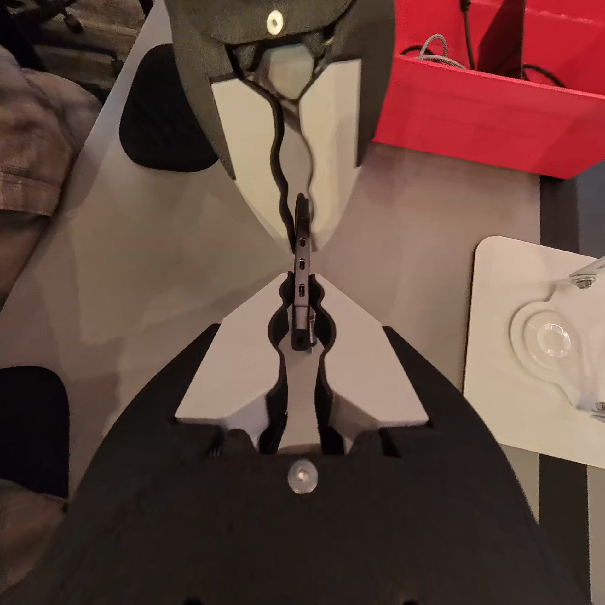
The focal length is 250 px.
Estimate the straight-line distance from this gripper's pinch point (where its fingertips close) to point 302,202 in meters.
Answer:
0.052

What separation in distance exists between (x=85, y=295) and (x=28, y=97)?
0.210 meters

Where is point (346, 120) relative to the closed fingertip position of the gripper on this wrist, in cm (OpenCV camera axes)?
(2.0, -7.0, -3.4)

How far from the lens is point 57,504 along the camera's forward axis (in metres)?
0.229

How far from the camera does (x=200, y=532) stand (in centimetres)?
4.2

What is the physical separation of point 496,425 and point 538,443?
0.139ft

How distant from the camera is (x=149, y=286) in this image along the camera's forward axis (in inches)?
11.02

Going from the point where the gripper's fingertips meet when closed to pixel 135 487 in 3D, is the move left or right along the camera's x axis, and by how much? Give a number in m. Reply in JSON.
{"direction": "left", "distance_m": 0.034}

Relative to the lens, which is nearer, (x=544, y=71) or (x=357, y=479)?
(x=357, y=479)

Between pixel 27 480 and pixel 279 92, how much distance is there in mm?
360

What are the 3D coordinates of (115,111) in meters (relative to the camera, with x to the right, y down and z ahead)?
(-0.242, -0.248, 0.329)

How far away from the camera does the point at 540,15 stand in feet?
1.052

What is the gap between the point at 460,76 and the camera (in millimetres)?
232

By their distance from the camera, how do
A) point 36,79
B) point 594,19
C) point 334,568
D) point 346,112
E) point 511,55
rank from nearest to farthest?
point 334,568 → point 346,112 → point 511,55 → point 594,19 → point 36,79

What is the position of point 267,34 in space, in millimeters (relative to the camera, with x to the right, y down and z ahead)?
(-14, -107, 101)

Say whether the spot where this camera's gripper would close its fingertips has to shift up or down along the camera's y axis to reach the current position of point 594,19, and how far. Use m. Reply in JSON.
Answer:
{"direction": "up", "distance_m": 0.337}

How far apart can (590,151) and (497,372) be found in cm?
26.5

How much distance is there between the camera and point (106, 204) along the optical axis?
0.984ft

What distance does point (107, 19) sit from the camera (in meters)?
1.333

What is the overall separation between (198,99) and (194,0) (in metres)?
0.031

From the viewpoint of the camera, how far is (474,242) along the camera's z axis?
0.998 feet

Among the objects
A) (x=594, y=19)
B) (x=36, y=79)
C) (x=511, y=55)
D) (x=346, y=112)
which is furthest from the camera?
(x=36, y=79)

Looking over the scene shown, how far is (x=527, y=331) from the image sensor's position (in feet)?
0.884

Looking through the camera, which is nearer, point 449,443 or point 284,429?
point 449,443

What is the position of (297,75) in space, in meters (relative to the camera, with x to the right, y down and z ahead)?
(-0.002, -0.112, 0.125)

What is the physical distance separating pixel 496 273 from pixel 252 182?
295 mm

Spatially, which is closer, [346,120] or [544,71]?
[346,120]
